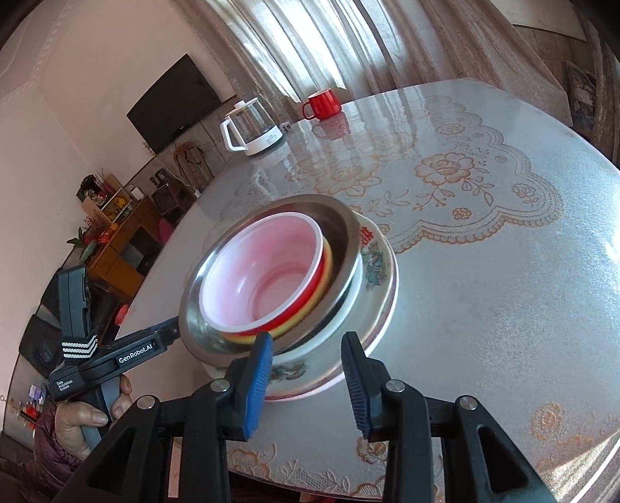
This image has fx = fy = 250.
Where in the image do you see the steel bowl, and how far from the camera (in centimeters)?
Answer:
<344, 231>, 18.5cm
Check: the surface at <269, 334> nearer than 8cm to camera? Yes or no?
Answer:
no
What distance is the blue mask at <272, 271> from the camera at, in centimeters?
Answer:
not found
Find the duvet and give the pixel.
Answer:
duvet not found
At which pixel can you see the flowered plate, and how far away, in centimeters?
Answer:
<376, 268>, 18.6cm
